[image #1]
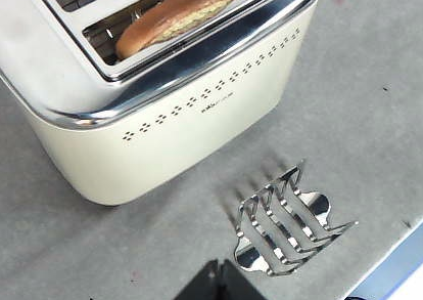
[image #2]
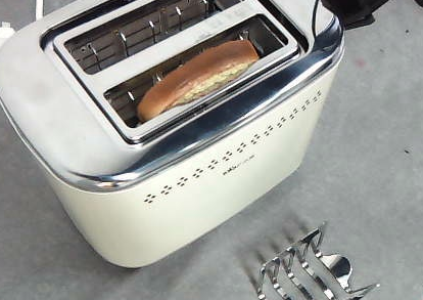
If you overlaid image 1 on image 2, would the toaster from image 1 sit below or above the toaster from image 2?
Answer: above
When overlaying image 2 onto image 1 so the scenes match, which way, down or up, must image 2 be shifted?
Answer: up
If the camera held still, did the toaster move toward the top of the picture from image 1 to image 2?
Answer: no
